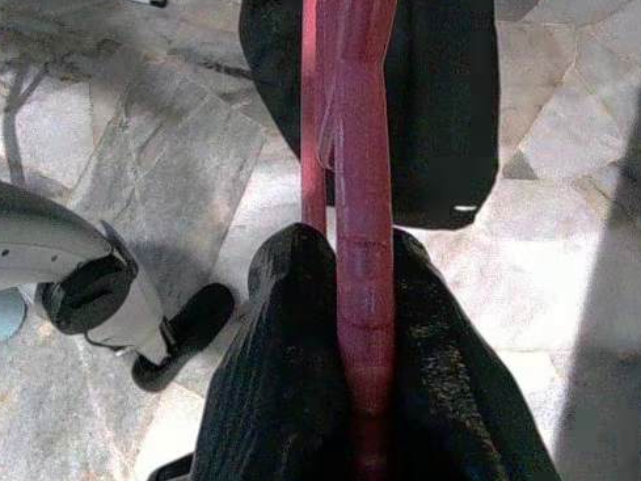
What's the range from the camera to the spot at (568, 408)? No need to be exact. 0.67m.
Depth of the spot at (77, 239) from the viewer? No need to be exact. 0.41m.
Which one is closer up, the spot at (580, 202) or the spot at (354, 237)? The spot at (354, 237).
